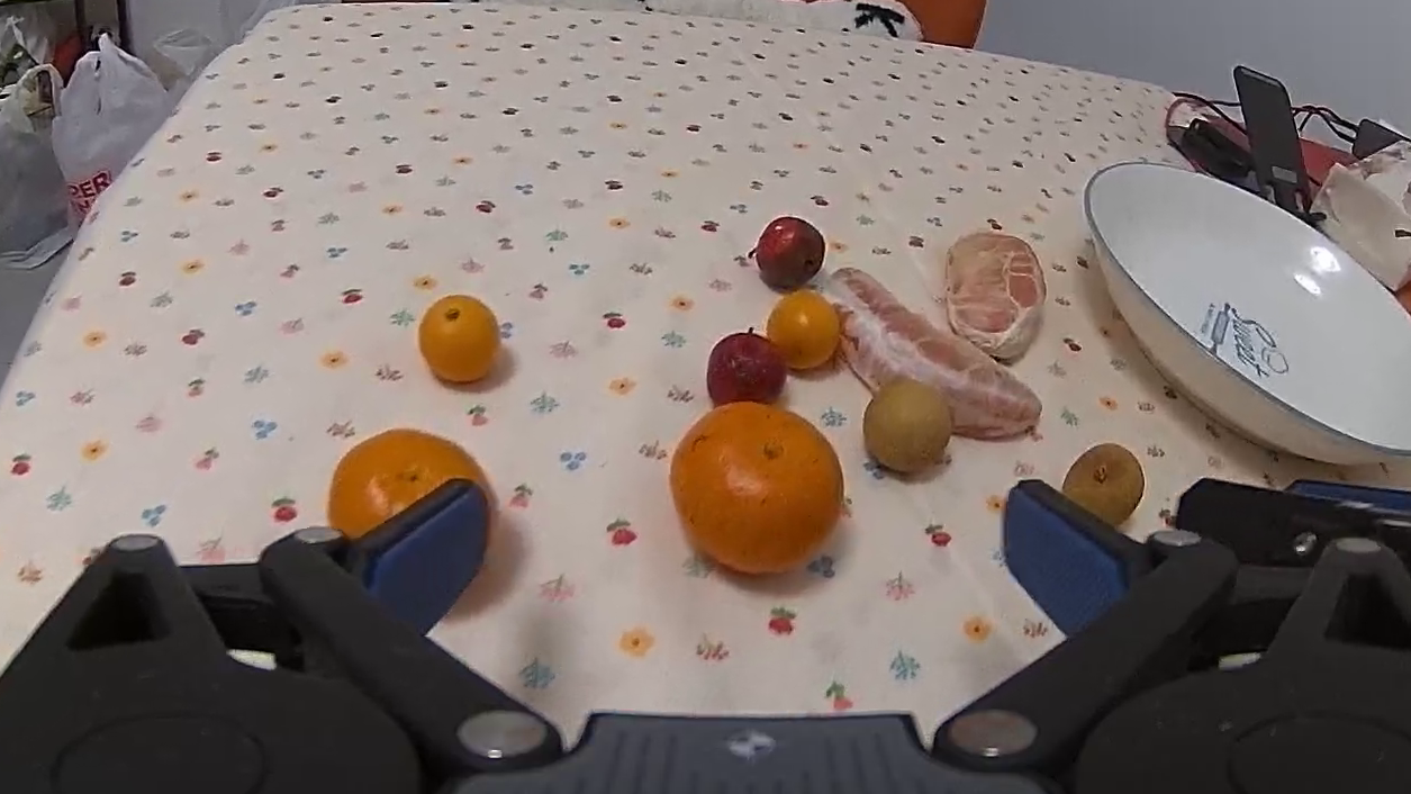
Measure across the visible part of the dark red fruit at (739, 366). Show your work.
Real size ≈ 2.3 cm
Endpoints: (708, 369), (785, 364)
Size in the image = sqrt((785 - 708)^2 + (369 - 364)^2) = 77 px
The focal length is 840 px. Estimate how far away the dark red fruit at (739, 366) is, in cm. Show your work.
Depth = focal length * real size / size in the image = 840 * 2.3 / 77 = 25.1 cm
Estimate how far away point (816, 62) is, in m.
0.522
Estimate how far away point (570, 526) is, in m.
0.209
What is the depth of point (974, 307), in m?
0.307
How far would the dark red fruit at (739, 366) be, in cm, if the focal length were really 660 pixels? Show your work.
Depth = focal length * real size / size in the image = 660 * 2.3 / 77 = 19.7 cm
